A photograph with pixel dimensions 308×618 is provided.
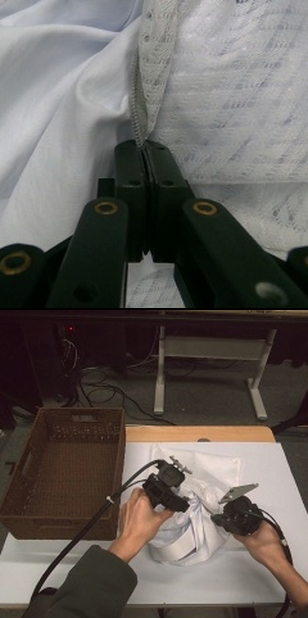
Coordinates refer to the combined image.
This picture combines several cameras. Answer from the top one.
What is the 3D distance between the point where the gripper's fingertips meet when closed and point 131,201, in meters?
0.032

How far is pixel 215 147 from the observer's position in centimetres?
13.5

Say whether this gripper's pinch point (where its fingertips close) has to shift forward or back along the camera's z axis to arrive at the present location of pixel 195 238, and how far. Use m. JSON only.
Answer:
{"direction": "back", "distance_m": 0.047}

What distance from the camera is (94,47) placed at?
0.466ft

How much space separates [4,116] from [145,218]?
10.2 centimetres

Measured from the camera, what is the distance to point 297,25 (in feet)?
0.489

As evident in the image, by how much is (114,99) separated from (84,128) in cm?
1.9

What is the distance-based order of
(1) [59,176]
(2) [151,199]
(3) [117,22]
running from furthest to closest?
(3) [117,22] > (1) [59,176] > (2) [151,199]

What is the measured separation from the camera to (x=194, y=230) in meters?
0.066

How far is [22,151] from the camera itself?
13.6cm

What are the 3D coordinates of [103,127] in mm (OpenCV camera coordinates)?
(-22, -11, 118)

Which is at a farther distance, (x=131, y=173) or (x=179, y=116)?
(x=179, y=116)

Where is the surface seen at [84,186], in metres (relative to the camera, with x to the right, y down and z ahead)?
(-0.031, 0.014, 0.119)

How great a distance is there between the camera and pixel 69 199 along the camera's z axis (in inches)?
4.71

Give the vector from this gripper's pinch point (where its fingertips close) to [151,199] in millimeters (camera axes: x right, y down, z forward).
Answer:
(6, 5, -28)

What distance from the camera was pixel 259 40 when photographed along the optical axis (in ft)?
0.456

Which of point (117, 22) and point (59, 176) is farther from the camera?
point (117, 22)

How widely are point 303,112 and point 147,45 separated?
81mm

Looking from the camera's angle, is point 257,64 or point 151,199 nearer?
point 151,199

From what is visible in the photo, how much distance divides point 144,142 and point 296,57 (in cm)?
8.8

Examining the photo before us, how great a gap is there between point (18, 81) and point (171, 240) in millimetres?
111

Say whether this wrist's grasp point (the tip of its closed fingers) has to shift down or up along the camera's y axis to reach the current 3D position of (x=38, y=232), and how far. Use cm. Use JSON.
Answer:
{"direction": "down", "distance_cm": 2.8}

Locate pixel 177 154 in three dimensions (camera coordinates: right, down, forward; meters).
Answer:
(0.011, 0.000, 0.137)

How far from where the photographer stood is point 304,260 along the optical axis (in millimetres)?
62

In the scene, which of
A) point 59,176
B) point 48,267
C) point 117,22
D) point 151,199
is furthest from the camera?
point 117,22

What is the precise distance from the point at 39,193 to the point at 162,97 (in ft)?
0.238

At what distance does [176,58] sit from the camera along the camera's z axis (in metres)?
0.131
